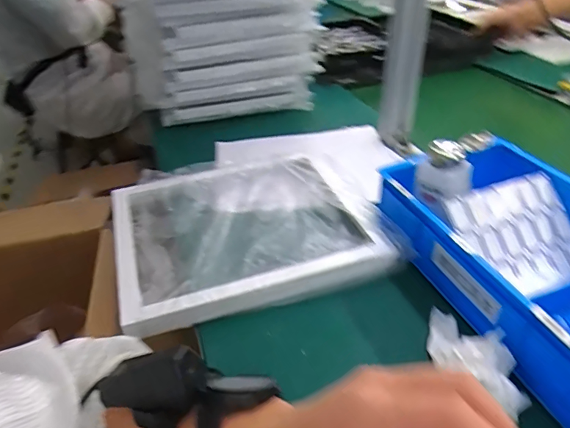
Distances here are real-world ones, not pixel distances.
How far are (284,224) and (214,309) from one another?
16.5 centimetres

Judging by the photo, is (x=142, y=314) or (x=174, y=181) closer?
(x=142, y=314)

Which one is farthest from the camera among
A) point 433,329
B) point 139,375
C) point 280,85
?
point 280,85

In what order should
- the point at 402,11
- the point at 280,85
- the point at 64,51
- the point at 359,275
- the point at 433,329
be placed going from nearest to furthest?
1. the point at 433,329
2. the point at 359,275
3. the point at 402,11
4. the point at 280,85
5. the point at 64,51

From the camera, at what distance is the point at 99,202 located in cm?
106.7

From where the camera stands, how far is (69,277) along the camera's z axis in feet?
3.043

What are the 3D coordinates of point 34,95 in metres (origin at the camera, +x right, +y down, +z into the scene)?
(-1.132, -0.533, 1.988)

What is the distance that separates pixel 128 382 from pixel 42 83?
1.976 m

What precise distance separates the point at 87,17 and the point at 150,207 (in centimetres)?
132.2

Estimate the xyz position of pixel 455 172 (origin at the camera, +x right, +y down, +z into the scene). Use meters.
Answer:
(0.203, -0.049, 0.521)

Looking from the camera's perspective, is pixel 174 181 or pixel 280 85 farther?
pixel 280 85

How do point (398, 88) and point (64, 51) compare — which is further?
point (64, 51)

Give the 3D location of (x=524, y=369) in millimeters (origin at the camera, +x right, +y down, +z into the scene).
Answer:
(218, 141, 399)

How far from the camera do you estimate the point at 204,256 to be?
567 millimetres

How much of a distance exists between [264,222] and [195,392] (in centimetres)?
33.5

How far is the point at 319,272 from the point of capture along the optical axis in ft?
1.694

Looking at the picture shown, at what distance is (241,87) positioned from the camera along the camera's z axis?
89.6 cm

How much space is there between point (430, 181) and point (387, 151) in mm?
266

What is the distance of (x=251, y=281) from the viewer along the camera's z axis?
19.95 inches

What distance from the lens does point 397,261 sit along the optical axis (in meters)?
0.525

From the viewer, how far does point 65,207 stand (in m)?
1.089

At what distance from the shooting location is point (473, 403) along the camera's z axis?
0.214 metres

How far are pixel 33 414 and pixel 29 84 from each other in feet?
6.503
